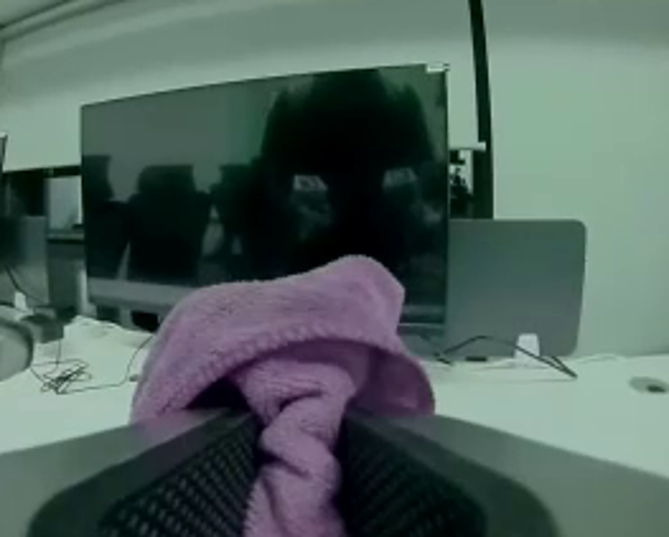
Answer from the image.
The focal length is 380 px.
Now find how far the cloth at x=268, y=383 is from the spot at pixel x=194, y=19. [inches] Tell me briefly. From the spot at pixel x=194, y=19 to the cloth at x=268, y=383 it is 45.3 inches.
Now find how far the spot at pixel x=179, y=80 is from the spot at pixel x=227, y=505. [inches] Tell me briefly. From the spot at pixel x=227, y=505 to the spot at pixel x=179, y=80 it is 43.7 inches.
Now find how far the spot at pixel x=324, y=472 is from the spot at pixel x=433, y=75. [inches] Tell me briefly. From the spot at pixel x=433, y=75 to the spot at pixel x=324, y=472 it is 18.7 inches.
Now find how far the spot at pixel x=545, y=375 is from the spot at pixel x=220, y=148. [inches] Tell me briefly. From the spot at pixel x=220, y=148 to the spot at pixel x=545, y=375 it is 24.6 inches.
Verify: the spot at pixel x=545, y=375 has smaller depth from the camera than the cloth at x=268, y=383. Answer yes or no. No.
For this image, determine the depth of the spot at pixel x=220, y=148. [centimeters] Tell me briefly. Relative to the camera, the spot at pixel x=220, y=148 sits at a depth of 52.3 centimeters.
